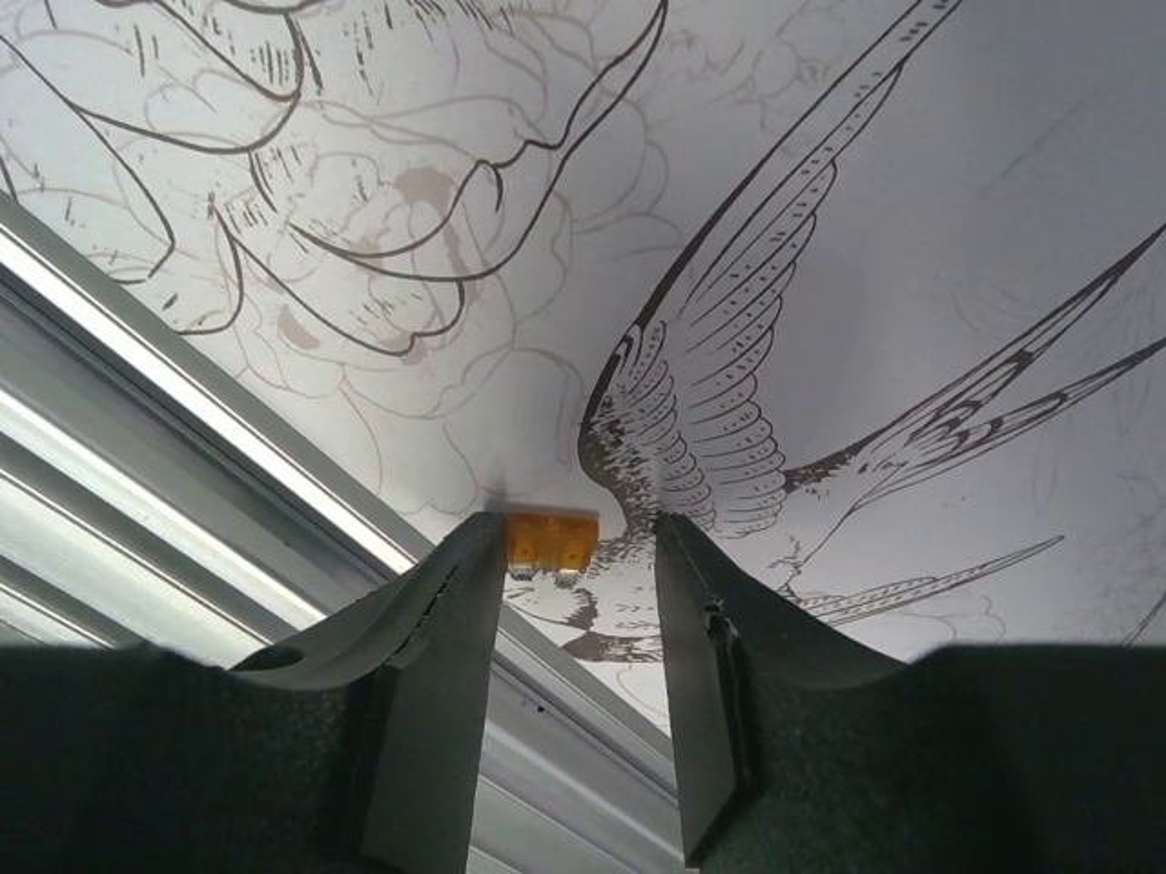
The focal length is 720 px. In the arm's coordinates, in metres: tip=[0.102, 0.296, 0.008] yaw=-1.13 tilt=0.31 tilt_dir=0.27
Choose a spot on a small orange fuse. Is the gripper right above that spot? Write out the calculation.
Small orange fuse: at (551, 541)
Going straight down, the gripper lands at: (561, 526)
Offset right in the image ≈ -0.003 m
Offset up in the image ≈ -0.003 m
Image right, in the arm's axes = (cos(yaw), sin(yaw)) = (cos(-1.13), sin(-1.13)) = (0.427, -0.904)
Image up, in the arm's axes = (-sin(yaw), cos(yaw)) = (0.904, 0.427)
Move = offset right * image right + offset up * image up = -0.003 * (0.427, -0.904) + (-0.003) * (0.904, 0.427) = (-0.004, 0.001) m
Goal = tip + move = (0.102, 0.296) + (-0.004, 0.001) = (0.098, 0.297) m
Length of the move = sqrt((-0.004)^2 + 0.001^2) = 0.004 m
Lined up (within 0.02 m)? 0.004 < 0.02, so yes
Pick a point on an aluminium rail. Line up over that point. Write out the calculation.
Aluminium rail: at (219, 383)
Going straight down, the gripper lands at: (561, 526)
Offset right in the image ≈ -0.062 m
Offset up in the image ≈ 0.036 m
Image right, in the arm's axes = (cos(yaw), sin(yaw)) = (cos(-1.13), sin(-1.13)) = (0.427, -0.904)
Image up, in the arm's axes = (-sin(yaw), cos(yaw)) = (0.904, 0.427)
Move = offset right * image right + offset up * image up = -0.062 * (0.427, -0.904) + 0.036 * (0.904, 0.427) = (0.006, 0.071) m
Goal = tip + move = (0.102, 0.296) + (0.006, 0.071) = (0.108, 0.367) m
Length of the move = sqrt(0.006^2 + 0.071^2) = 0.071 m
Lined up to begin with (within 0.02 m)? 0.071 >= 0.02, so no
